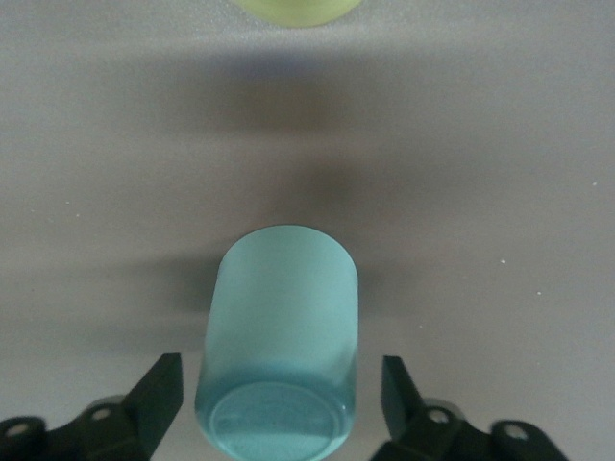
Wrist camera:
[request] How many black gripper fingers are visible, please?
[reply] Two.
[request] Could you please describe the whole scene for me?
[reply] A light teal cup lies on a plain grey surface between two black gripper fingers. Part of a yellow-green object shows at the top edge, and soft shadows fall across the surface.
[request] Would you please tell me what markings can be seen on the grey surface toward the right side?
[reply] A few small white specks.
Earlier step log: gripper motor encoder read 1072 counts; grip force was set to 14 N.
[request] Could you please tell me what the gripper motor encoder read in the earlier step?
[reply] 1072 counts.
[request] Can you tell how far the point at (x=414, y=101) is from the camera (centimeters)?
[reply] ~16.0 cm
